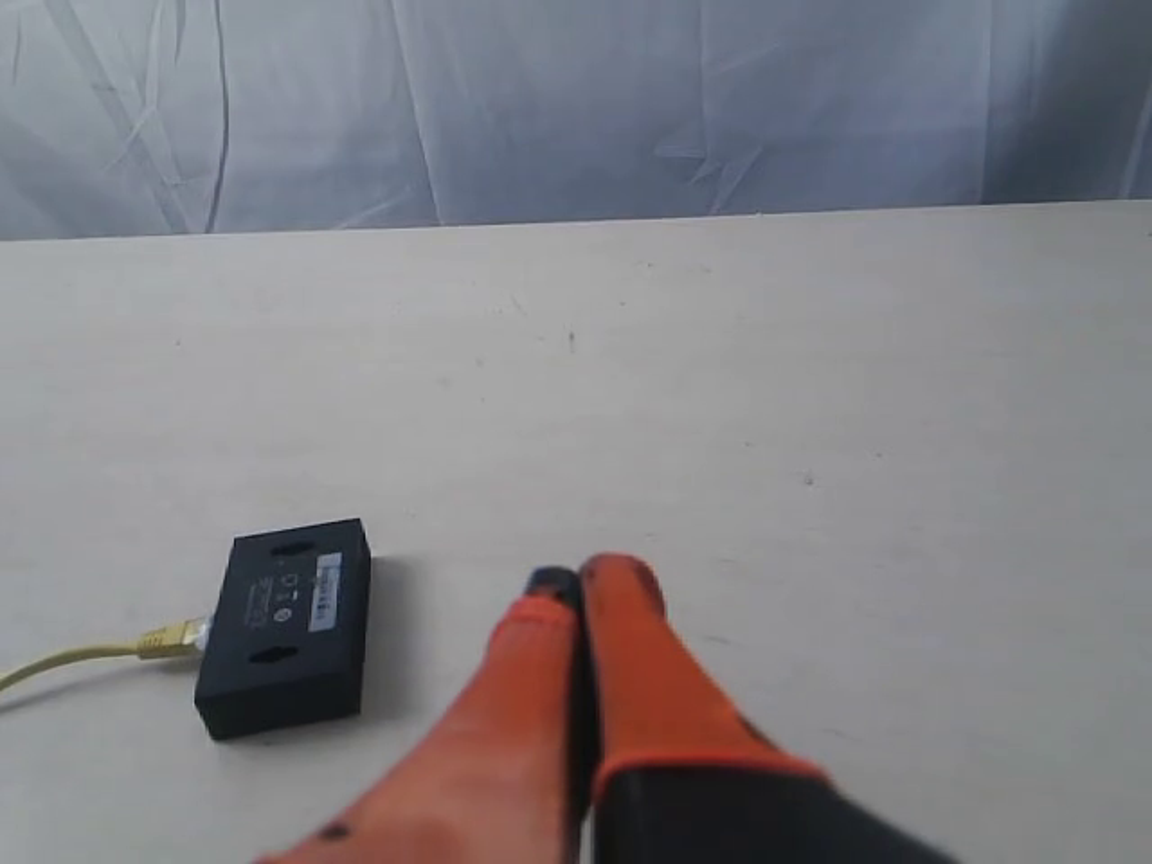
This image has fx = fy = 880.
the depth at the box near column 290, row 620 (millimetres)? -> 329 mm
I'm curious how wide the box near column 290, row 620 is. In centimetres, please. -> 5.7 cm
